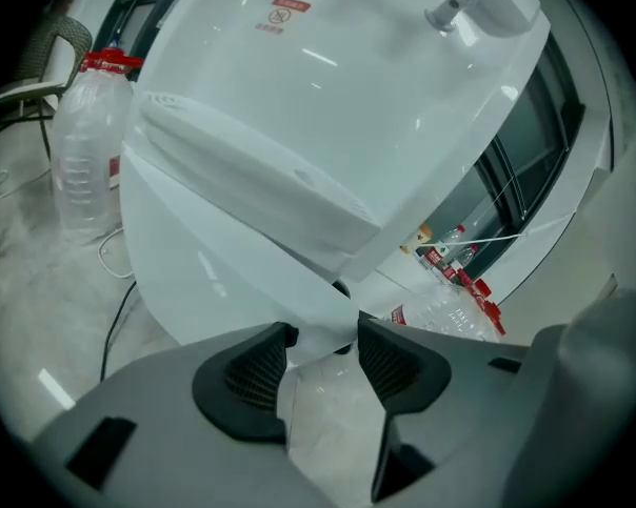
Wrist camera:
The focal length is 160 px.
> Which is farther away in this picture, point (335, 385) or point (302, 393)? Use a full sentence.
Of the pair point (335, 385) and point (302, 393), the one farther out is point (335, 385).
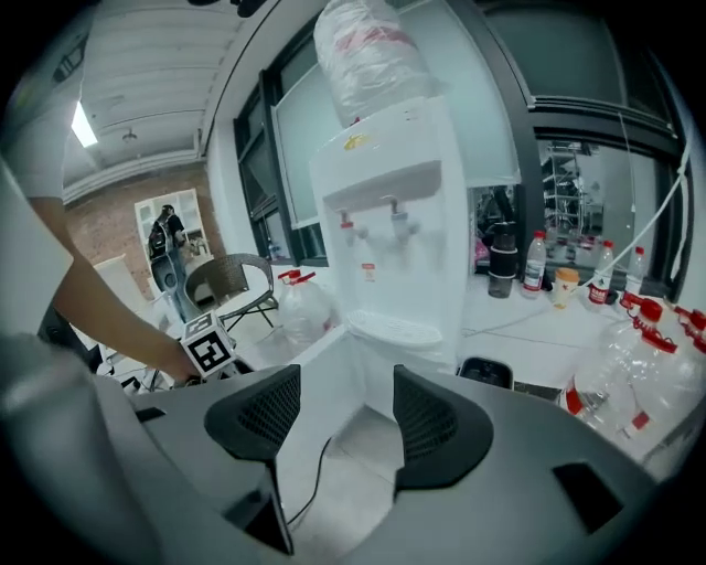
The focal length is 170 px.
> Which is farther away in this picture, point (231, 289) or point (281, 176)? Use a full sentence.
Of the pair point (231, 289) and point (281, 176), the one farther out is point (281, 176).
